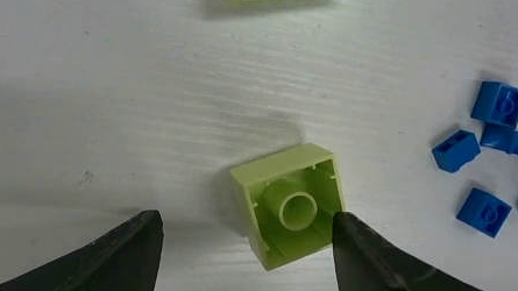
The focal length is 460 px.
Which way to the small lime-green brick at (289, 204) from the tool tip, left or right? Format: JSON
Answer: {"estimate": "right"}
